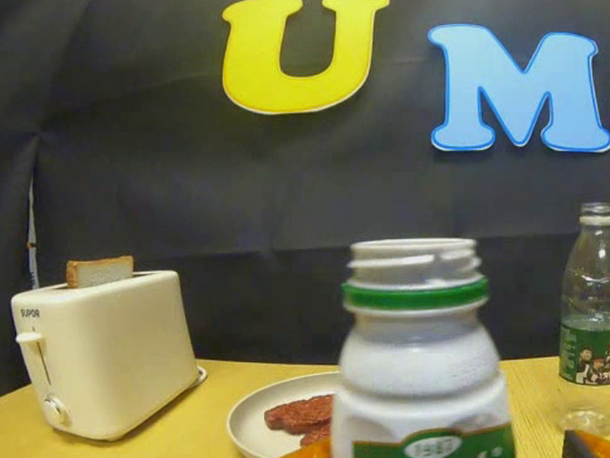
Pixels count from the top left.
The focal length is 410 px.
Operator: What depth does the camera see point (467, 414) at? (in centimeters) Number only.
Robot: 7.8
Operator: How far apart are point (435, 186) and point (225, 43) in real space, point to point? (in centimeters) Number only.
Robot: 52.2
Operator: What distance is point (225, 43) from the camera at? (in centimeters) Number only.
Robot: 72.7
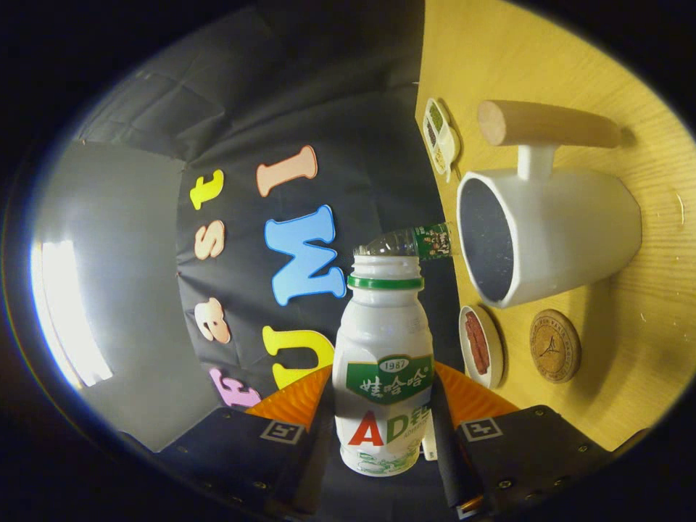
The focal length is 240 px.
Operator: What depth does the camera see the divided white dish at (441, 138) at? (in centimeters) Number only.
Robot: 36.1
Operator: How far apart are the white cup at (545, 235) and the small white bottle at (383, 370) in real space, point to point? (in centimeters) Number only.
Robot: 9.2
Operator: What distance is the small white bottle at (383, 370) from the camera at? (in centimeters) Number only.
Robot: 9.3
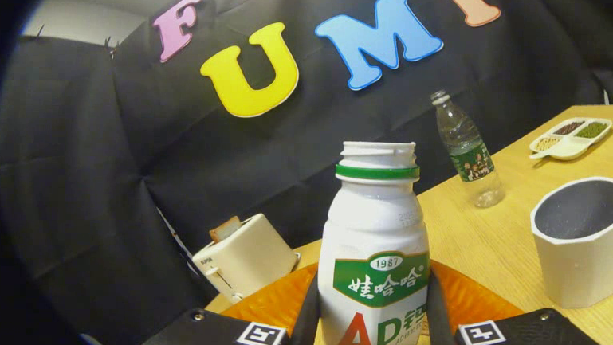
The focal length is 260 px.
Operator: What depth does the camera see point (178, 46) at? (in centimeters) Number only.
Robot: 82.2
Operator: How far apart are the orange coaster at (473, 300) and the cup at (583, 242) in real space, point to point? (in centimeters) Number only.
Robot: 6.9
Operator: What distance is the orange coaster at (473, 300) from the camera at? (in centimeters) Number only.
Robot: 8.0
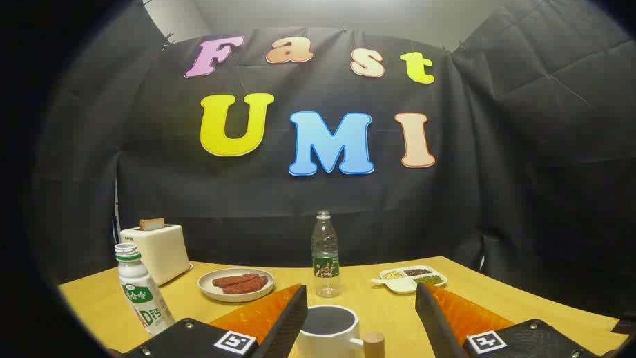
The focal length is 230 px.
Operator: What depth does the camera see point (230, 330) at? (in centimeters) Number only.
Robot: 7.8
Operator: How far apart are the white cup at (329, 349) and point (422, 168) in real space, point to point? (in centimeters) Number only.
Robot: 90.0
Operator: What distance is point (253, 46) from the camera at? (in centimeters) Number only.
Robot: 94.0
